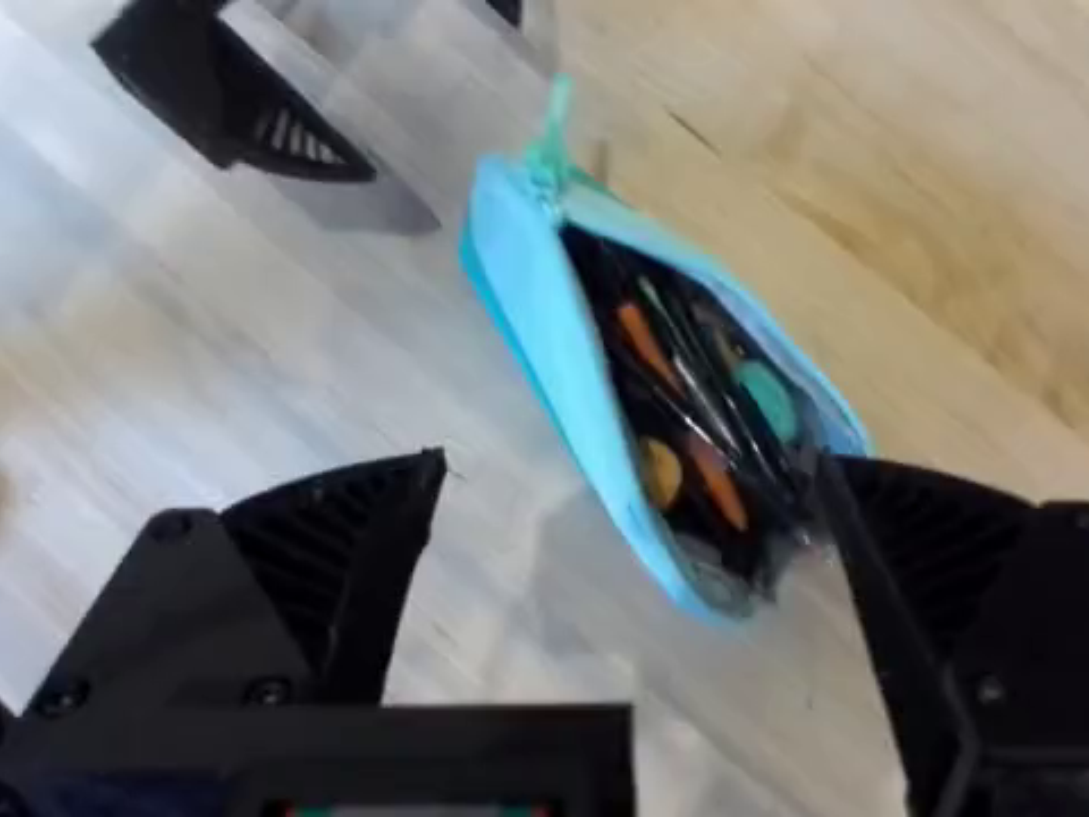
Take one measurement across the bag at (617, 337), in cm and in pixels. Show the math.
Physical size ~ 21.8 cm
Endpoints: (477, 176), (800, 547)
Size in the image = sqrt((800 - 477)**2 + (547 - 176)**2) = 492 px
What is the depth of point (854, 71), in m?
0.42
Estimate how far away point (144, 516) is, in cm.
42.5
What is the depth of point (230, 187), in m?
0.44
